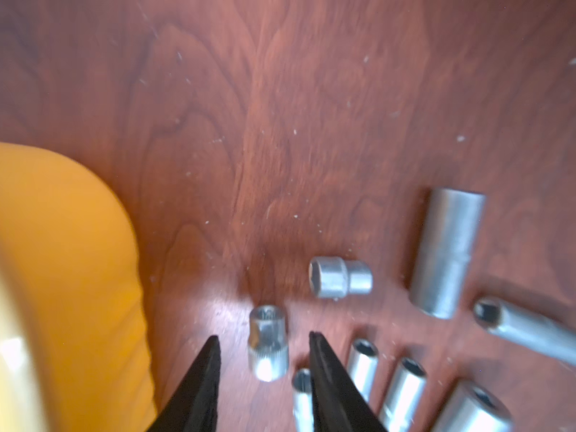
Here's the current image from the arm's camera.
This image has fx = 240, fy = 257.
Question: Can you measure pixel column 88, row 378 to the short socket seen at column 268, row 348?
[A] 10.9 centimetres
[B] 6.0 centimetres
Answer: [B]

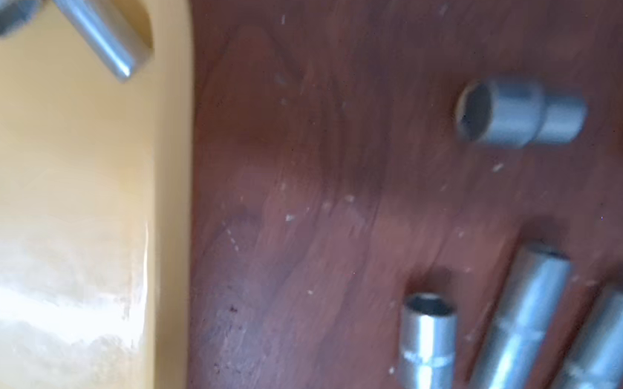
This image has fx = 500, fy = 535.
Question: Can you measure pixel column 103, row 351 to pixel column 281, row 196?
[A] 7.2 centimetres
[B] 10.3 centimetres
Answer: [A]

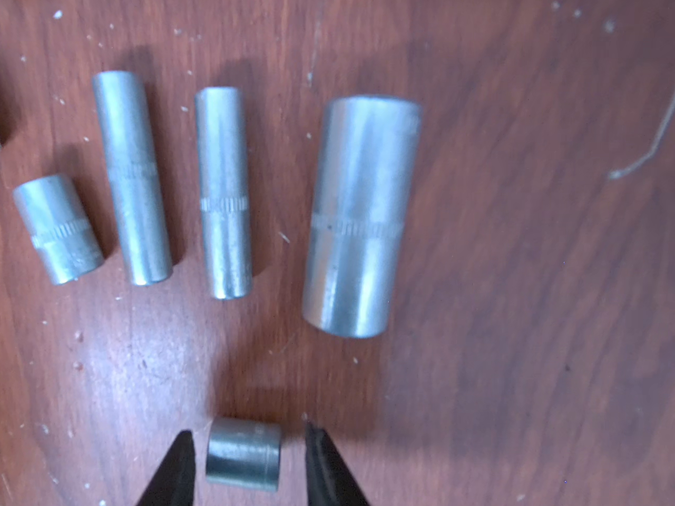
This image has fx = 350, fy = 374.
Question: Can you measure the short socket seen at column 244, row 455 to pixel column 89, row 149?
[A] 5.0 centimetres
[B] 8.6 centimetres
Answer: [B]

